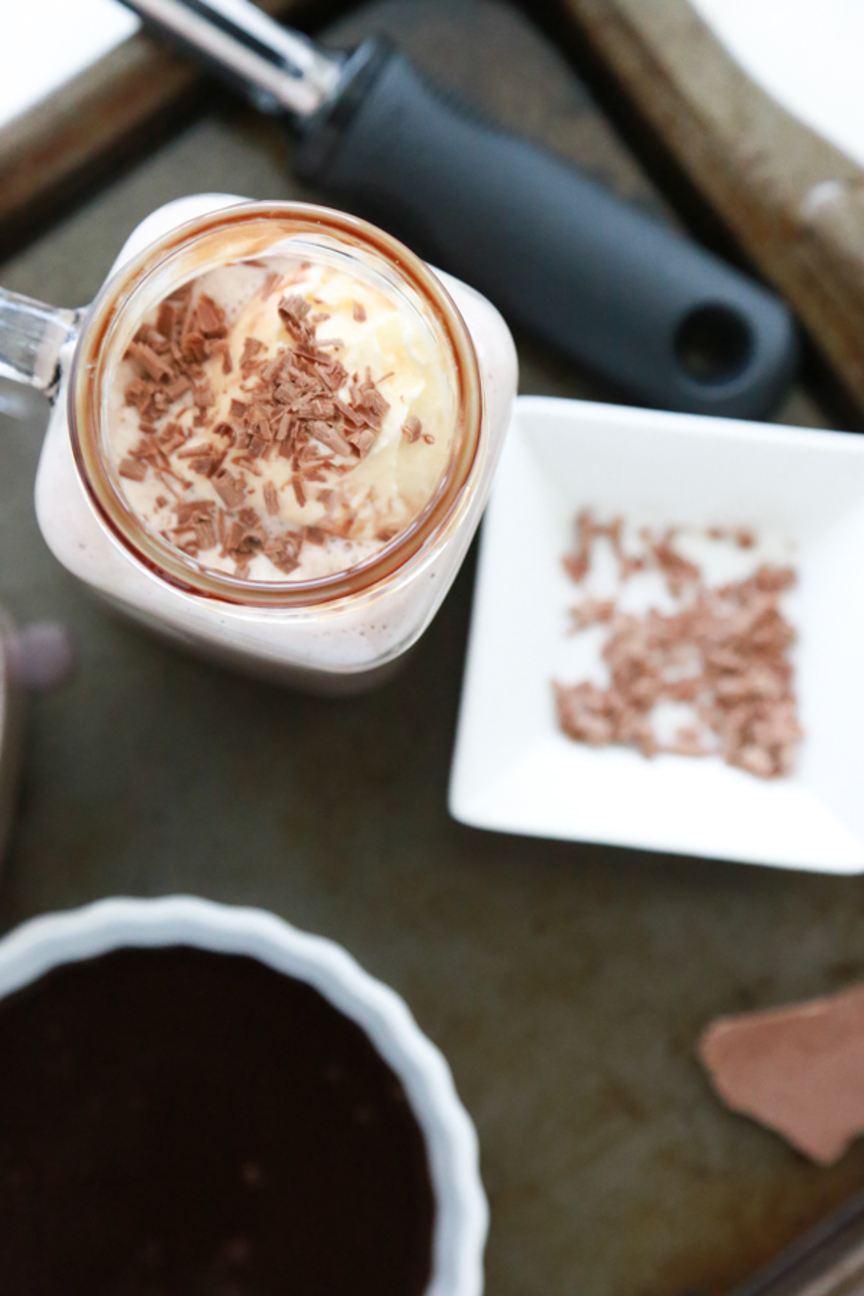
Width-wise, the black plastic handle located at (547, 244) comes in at 1.4 inches.
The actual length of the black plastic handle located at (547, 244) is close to 4.6 inches.
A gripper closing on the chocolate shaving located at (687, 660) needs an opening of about 2.2 inches.
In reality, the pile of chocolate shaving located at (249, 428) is 1.8 inches wide.
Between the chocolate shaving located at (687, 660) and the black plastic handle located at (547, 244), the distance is 3.9 inches.
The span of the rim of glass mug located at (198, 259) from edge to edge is 2.6 inches.
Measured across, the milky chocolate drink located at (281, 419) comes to 2.2 inches.
